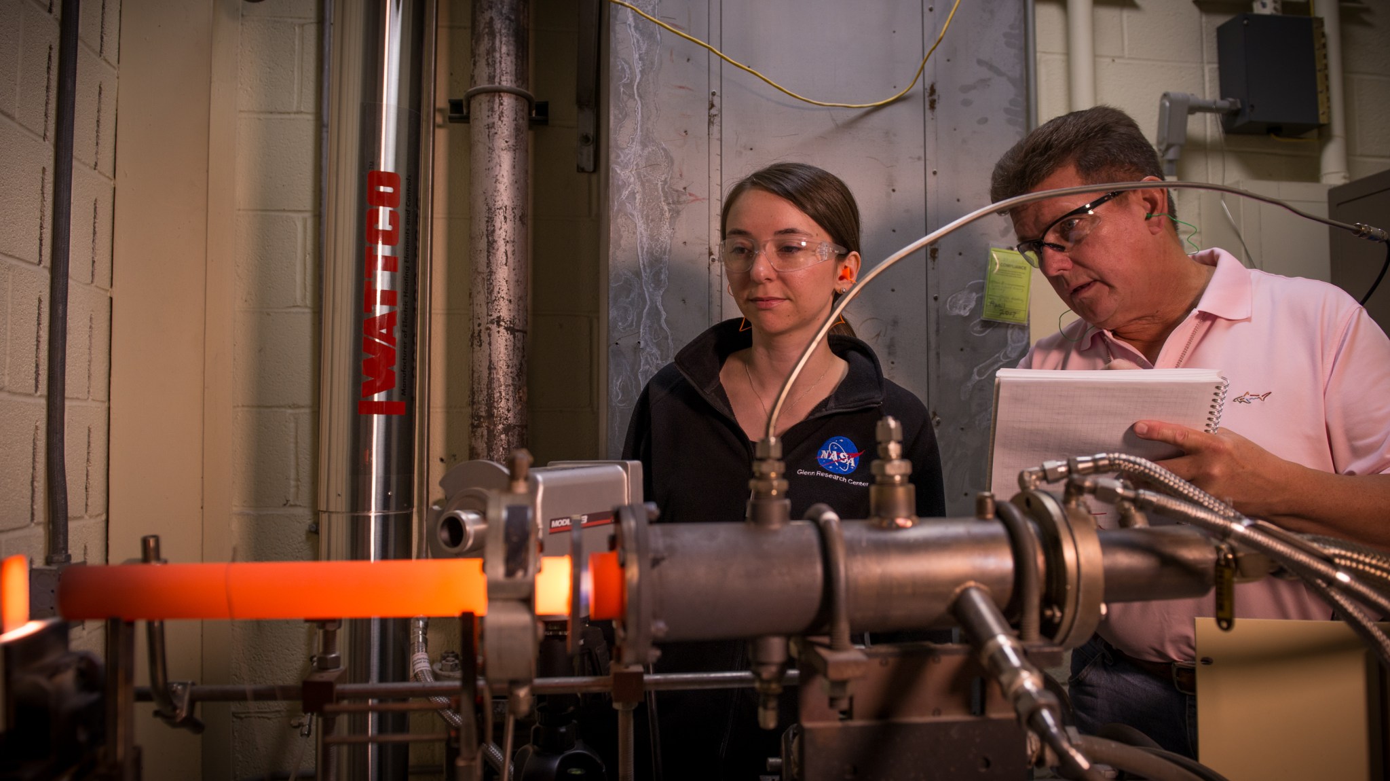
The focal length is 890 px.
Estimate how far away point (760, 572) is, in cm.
69.0
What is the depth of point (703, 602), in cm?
68.4
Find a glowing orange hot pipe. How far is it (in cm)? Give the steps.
Location: (296, 589)
Edge pixels: (59, 593), (567, 585)
Span in the image = √((567 - 59)² + (593 - 585)²) = 508 px
Actual span ≈ 40.5 cm
Distance = focal length · actual span / span in the image = 890 · 40.5 / 508 = 71.0 cm
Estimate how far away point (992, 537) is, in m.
0.73
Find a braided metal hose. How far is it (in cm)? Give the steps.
Location: (1150, 477)
Edge pixels: (1067, 459), (1237, 513)
Span in the image = √((1237 - 1067)² + (513 - 459)²) = 178 px
Actual span ≈ 15.3 cm
Distance = focal length · actual span / span in the image = 890 · 15.3 / 178 = 76.5 cm
